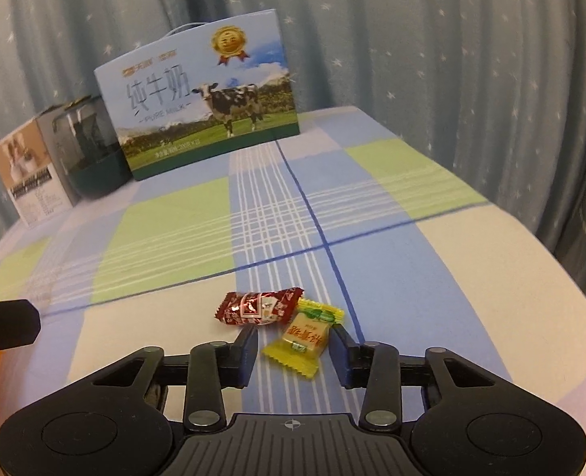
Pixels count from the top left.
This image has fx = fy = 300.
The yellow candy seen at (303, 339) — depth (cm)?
16.3 centimetres.
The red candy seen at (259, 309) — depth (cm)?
17.9 centimetres.
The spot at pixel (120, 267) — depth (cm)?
26.3 centimetres.
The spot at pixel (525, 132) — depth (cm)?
67.4 centimetres.
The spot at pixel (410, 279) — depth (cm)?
19.4 centimetres.
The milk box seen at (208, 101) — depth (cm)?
39.5 centimetres.
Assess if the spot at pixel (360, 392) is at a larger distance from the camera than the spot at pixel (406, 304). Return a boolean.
False
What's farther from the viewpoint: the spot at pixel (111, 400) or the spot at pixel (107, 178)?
The spot at pixel (107, 178).
